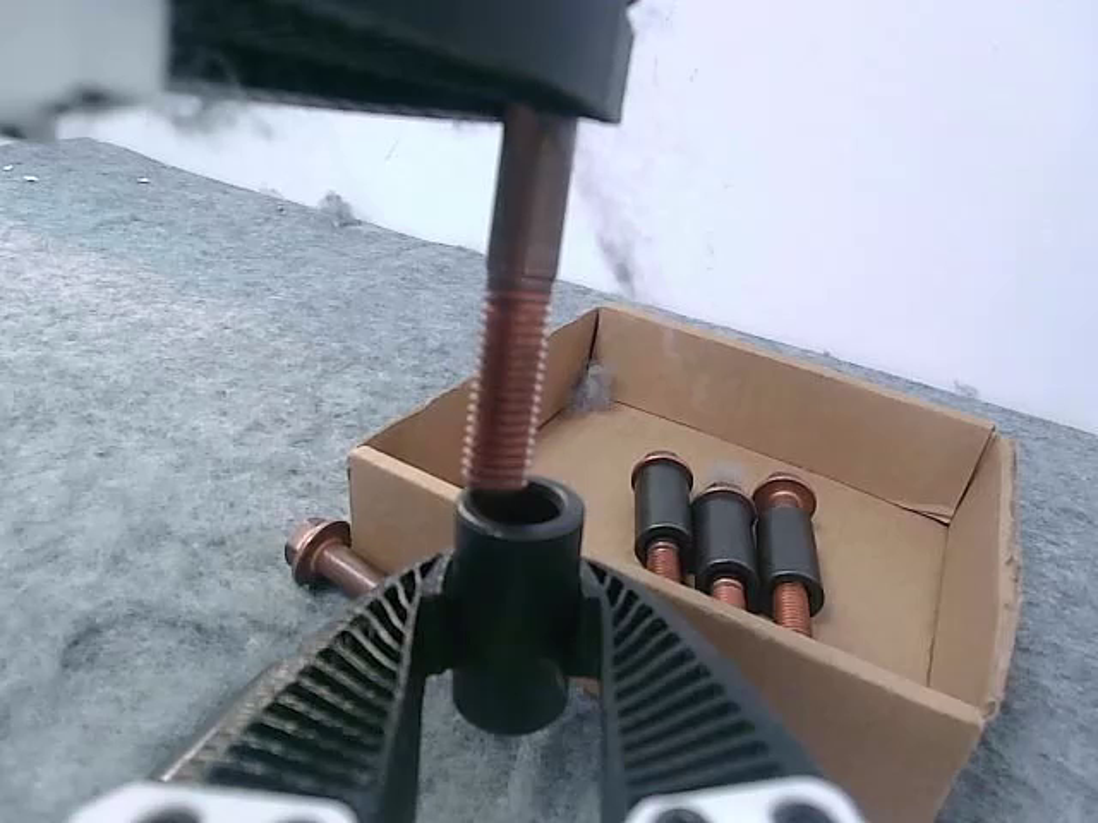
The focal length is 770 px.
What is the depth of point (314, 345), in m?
0.353
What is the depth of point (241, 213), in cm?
52.9
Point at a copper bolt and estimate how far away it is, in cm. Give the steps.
Pixel: (318, 547)
Opposite edges: (298, 582), (349, 547)
Span in the image = sqrt((349 - 298)^2 + (582 - 547)^2) = 62 px
Physical span: about 1.6 cm
Distance = focal length * physical span / span in the image = 770 * 1.6 / 62 = 19.9 cm
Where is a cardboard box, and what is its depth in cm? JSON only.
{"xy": [889, 698], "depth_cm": 15.0}
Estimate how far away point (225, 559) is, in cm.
21.6
